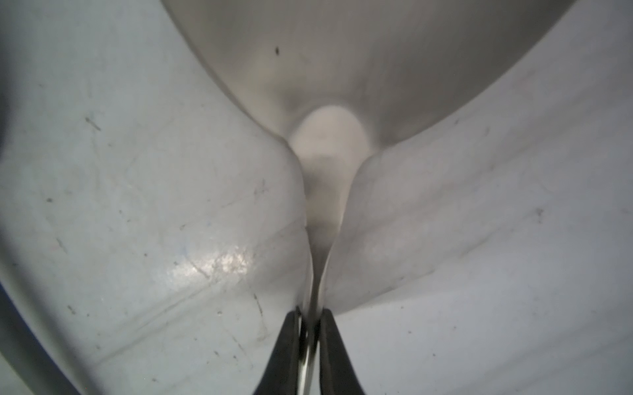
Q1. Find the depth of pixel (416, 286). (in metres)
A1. 0.097 metres.

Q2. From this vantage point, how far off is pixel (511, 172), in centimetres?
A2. 8.1 centimetres.

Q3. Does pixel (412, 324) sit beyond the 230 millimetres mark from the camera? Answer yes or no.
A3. No.

